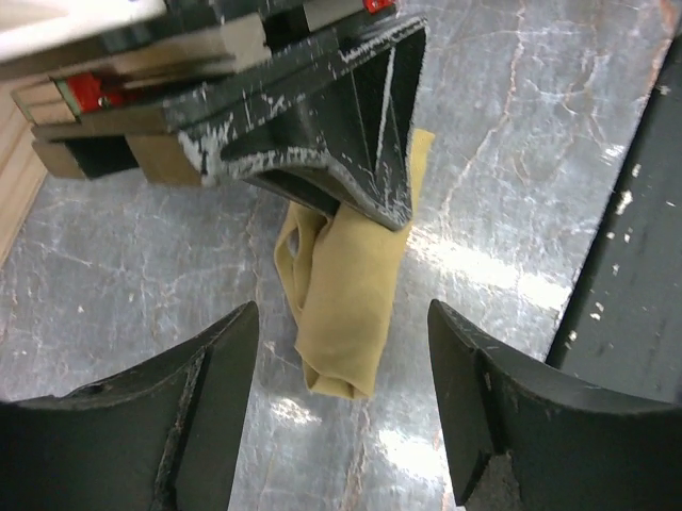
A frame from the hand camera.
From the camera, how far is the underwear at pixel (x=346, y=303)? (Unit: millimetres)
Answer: 166
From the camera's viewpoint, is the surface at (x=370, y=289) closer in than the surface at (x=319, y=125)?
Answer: no
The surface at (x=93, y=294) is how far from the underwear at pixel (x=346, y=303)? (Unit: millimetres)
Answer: 133
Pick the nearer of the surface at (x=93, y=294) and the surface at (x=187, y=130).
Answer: surface at (x=187, y=130)
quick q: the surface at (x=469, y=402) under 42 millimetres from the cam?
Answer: no
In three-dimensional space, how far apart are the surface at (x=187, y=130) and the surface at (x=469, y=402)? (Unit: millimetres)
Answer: 83
